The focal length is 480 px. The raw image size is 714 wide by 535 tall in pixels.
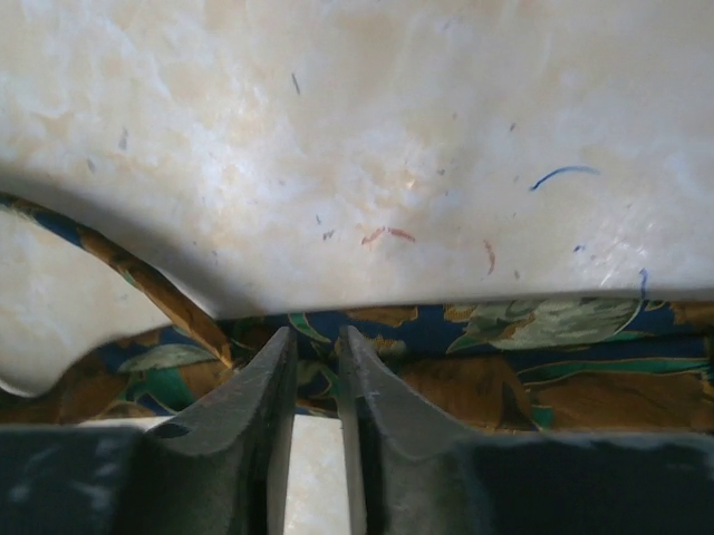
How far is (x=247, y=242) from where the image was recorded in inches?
8.50

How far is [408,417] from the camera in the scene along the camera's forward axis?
0.265 ft

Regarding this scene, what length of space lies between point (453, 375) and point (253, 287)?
3.81 inches

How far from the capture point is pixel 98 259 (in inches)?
9.64

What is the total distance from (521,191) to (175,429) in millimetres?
146

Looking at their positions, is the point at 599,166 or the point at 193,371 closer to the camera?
the point at 599,166

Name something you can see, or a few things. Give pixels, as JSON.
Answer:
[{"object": "tie", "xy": [550, 369]}]

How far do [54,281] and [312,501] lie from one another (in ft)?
0.61

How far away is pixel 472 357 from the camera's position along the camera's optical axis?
0.638 feet

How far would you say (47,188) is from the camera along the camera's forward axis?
0.792 ft

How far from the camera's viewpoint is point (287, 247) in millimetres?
211

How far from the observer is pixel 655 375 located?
173 mm

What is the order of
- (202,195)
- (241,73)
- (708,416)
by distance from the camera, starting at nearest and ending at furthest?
(708,416) < (241,73) < (202,195)

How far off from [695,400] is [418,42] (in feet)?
0.51

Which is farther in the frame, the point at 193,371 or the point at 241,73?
the point at 193,371

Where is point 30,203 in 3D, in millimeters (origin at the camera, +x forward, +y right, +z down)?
(243, -172, -34)

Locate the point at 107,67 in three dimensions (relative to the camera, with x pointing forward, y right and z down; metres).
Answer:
(0.211, -0.113, -0.091)

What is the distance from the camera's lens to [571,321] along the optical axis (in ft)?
0.60
